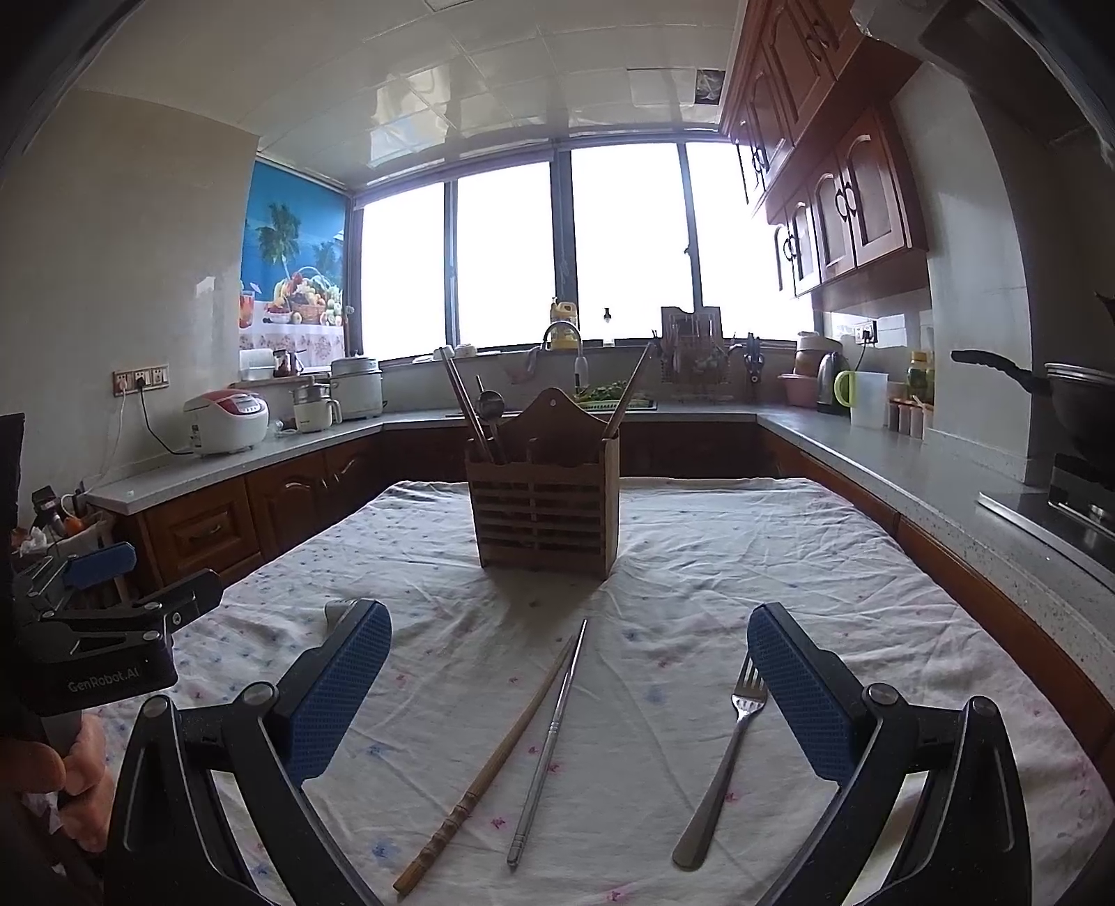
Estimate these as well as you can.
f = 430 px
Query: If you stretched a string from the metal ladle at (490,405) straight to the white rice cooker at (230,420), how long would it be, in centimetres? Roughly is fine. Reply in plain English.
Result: 115 centimetres or so.
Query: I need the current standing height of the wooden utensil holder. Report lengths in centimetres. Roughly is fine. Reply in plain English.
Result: It's 10 centimetres tall.
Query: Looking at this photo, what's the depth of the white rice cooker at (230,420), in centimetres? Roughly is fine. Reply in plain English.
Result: Looks like 105 centimetres.
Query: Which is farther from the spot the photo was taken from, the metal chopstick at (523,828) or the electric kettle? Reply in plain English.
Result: Looks like the electric kettle.
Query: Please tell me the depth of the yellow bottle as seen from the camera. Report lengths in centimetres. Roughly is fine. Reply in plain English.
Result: About 192 centimetres from the camera.
